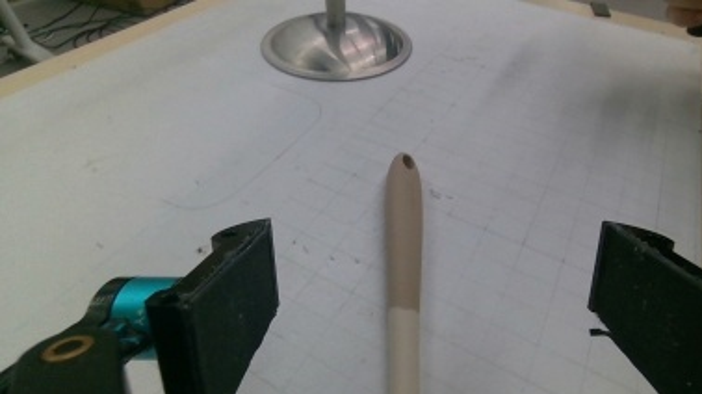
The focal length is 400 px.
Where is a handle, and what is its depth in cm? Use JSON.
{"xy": [403, 183], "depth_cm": 25.4}
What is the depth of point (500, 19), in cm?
46.8
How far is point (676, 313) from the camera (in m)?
0.07
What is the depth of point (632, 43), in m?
0.45
